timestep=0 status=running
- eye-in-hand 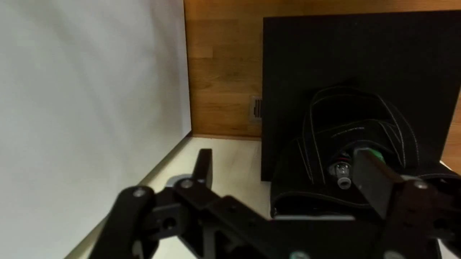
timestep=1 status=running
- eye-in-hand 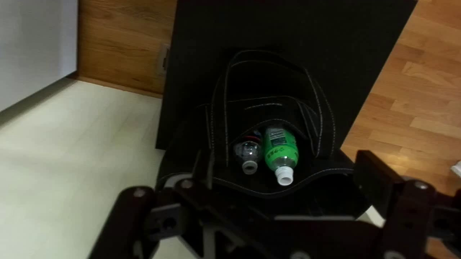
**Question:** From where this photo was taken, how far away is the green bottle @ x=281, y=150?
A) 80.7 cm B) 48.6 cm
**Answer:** B)

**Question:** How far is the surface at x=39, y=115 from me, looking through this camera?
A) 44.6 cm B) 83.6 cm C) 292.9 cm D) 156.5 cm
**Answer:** B)

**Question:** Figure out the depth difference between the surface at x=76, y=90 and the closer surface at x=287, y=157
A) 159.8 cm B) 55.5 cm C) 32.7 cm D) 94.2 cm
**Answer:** B)

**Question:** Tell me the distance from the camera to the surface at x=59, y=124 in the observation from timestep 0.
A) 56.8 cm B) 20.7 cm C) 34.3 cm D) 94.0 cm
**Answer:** A)

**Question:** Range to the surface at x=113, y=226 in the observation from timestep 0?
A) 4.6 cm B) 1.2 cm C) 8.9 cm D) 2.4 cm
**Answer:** C)

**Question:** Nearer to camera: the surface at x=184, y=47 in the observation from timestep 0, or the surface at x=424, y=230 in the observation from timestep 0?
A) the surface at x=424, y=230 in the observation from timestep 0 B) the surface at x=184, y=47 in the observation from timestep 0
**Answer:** A)

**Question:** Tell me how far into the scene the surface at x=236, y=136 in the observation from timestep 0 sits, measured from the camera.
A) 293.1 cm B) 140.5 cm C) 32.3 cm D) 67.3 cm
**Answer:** B)

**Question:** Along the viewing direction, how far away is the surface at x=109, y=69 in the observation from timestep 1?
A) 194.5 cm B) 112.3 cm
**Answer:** B)

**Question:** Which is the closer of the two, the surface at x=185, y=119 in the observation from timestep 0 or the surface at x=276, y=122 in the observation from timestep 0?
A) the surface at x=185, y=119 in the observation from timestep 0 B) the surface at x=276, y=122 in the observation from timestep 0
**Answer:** B)

